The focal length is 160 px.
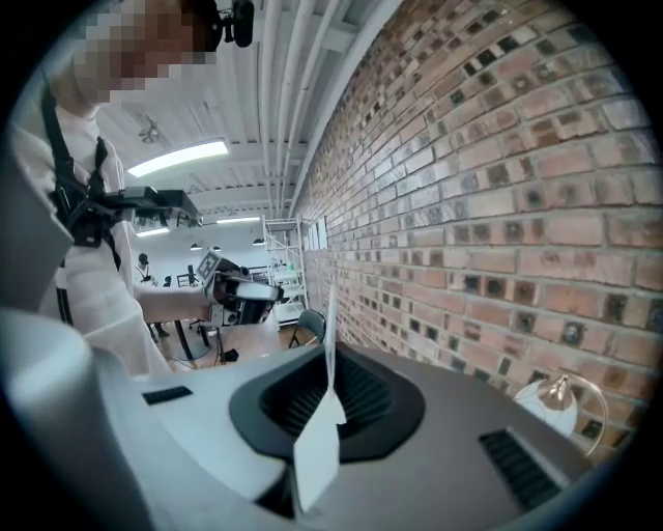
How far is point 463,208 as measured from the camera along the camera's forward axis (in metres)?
0.305

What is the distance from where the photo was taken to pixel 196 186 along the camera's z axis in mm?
2570

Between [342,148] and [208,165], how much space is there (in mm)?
2097

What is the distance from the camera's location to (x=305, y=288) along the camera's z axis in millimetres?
2780

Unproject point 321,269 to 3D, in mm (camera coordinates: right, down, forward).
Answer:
(-91, 52, 1640)

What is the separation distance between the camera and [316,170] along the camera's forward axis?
1455mm

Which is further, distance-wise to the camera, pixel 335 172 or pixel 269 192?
pixel 269 192

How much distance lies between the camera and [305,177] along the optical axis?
201.4 centimetres

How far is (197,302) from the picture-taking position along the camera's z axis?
0.842 feet

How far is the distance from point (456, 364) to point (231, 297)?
2.004 ft

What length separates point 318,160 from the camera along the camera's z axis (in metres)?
1.358

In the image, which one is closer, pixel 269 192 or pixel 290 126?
pixel 290 126

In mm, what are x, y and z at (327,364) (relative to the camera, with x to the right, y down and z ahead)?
(-2, 66, 91)

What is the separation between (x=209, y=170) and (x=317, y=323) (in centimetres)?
322.7

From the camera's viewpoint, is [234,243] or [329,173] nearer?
[329,173]

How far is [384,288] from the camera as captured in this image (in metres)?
0.663

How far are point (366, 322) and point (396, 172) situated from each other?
75.2 cm
